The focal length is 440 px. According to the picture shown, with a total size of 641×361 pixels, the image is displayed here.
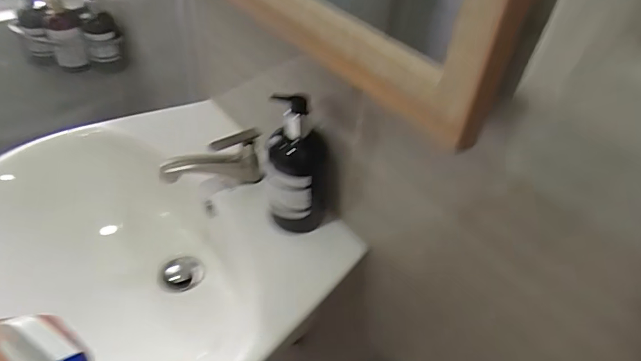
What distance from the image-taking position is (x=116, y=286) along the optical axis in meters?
0.644

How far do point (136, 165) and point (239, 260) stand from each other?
0.786ft

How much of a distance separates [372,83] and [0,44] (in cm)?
102.0

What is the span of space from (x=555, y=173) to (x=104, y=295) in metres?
0.593

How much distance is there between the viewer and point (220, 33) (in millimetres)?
650

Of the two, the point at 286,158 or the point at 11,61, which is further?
the point at 11,61

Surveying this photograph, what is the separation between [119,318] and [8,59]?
2.530ft

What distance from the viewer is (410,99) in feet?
1.213

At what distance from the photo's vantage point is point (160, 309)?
0.627m

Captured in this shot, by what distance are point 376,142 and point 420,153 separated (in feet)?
0.168

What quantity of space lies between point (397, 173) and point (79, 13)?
35.91 inches

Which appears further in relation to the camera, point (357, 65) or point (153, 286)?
point (153, 286)

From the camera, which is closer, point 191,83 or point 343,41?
point 343,41

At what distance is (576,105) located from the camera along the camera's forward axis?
0.106 metres

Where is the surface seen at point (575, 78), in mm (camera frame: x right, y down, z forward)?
(60, -24, 104)

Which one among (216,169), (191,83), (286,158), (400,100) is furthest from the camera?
(191,83)

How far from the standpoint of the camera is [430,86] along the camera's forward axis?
348mm

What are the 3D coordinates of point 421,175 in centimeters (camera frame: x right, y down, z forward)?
(10.8, -0.5, 47.1)

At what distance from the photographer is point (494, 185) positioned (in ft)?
1.422

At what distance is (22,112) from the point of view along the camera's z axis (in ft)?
3.582

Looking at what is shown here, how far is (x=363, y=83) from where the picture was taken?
400mm

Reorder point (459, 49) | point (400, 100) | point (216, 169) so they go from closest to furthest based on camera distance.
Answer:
point (459, 49)
point (400, 100)
point (216, 169)

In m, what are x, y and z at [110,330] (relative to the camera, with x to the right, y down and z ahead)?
(-0.284, 0.203, 0.600)
